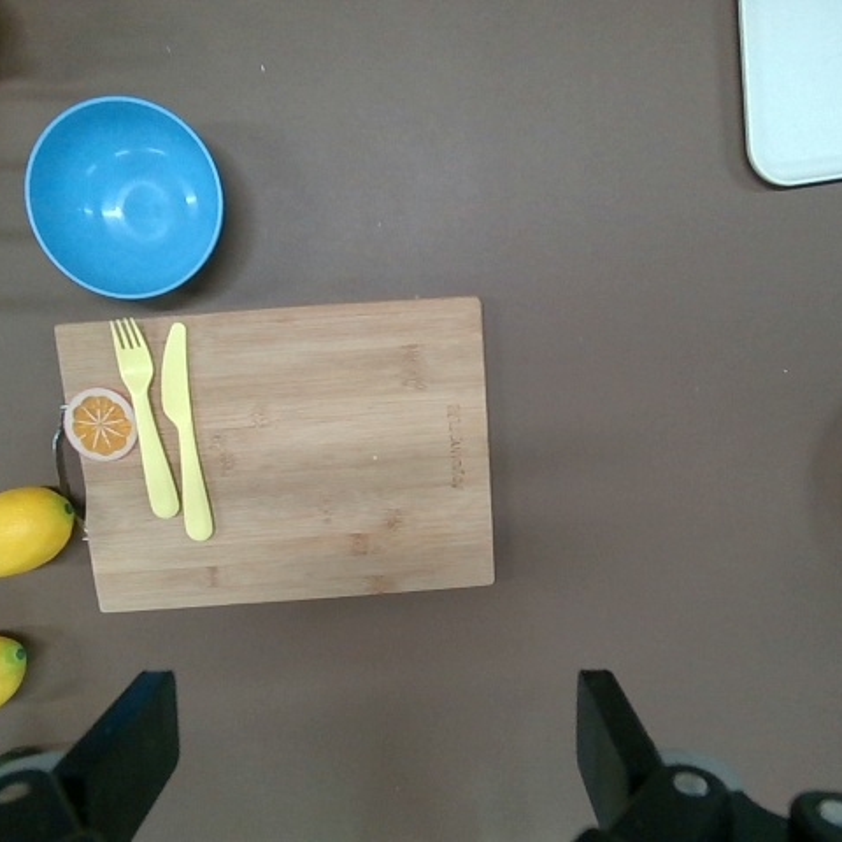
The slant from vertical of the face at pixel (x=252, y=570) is 90 degrees.
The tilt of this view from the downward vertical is 9 degrees.
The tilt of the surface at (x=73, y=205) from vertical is 39 degrees.
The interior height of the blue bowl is 44 millimeters.
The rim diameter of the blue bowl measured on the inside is 124 millimeters.
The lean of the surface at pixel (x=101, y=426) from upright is 90 degrees.
